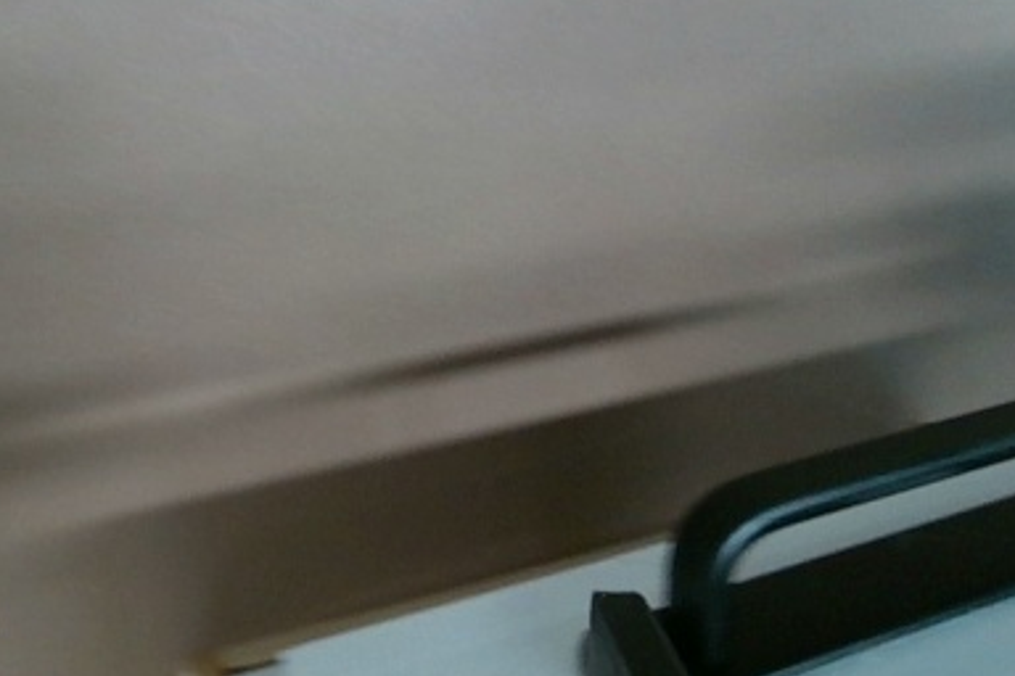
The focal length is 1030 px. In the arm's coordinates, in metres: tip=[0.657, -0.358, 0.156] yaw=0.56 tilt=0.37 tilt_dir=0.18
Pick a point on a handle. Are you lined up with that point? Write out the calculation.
Handle: pixel (799, 492)
Where the gripper would land: (144, 324)
Gap right in the image ≈ 0.153 m
Gap up in the image ≈ -0.032 m
Image right, in the arm's axes = (cos(yaw), sin(yaw)) = (cos(0.56), sin(0.56)) = (0.847, 0.531)
Image up, in the arm's axes = (-sin(yaw), cos(yaw)) = (-0.531, 0.847)
Move = gap right × image right + gap up × image up = 0.153 × (0.847, 0.531) + (-0.032) × (-0.531, 0.847) = (0.147, 0.054) m
Goal = tip + move = (0.657, -0.358) + (0.147, 0.054) = (0.804, -0.304) m
Distance to move = √(0.147² + 0.054²) = 0.157 m
Lined up (within 0.02 m)? 0.157 ≥ 0.02, so no
